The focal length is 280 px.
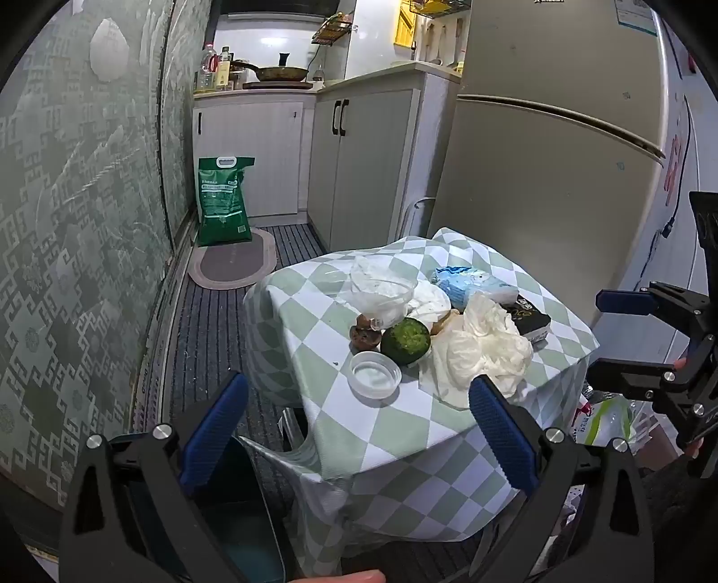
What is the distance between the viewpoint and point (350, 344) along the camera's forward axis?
0.182 m

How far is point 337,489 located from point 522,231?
416 millimetres

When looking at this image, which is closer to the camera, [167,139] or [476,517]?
[476,517]

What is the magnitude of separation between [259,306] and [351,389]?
13.5 centimetres

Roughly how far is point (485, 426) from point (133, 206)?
742 millimetres

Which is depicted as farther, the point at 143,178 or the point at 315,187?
the point at 315,187

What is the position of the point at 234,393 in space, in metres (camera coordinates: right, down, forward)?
(-0.046, 0.036, 0.093)

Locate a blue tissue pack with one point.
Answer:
[475, 287]

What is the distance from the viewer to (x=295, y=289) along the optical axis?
21.6 cm

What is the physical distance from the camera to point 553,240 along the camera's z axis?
31.1 centimetres

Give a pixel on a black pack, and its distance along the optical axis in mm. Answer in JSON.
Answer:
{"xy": [530, 318], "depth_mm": 185}

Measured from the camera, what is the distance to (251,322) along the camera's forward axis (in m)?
0.284

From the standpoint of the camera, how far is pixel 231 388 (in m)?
0.092

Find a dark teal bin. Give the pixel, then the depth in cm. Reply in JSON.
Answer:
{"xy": [234, 515], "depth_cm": 35.3}

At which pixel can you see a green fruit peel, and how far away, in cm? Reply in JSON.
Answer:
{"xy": [404, 338], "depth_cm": 16.6}

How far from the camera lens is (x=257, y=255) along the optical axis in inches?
44.21

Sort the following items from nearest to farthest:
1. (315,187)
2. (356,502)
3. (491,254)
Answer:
(356,502), (491,254), (315,187)

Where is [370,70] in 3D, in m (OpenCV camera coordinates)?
(0.071, -1.122, 1.020)

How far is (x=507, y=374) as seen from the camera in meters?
0.145

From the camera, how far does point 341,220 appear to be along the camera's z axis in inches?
36.16

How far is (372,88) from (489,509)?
851 millimetres

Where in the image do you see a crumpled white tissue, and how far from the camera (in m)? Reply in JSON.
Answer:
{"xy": [485, 350], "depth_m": 0.158}

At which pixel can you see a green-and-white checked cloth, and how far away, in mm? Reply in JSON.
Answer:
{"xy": [395, 417], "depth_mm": 137}
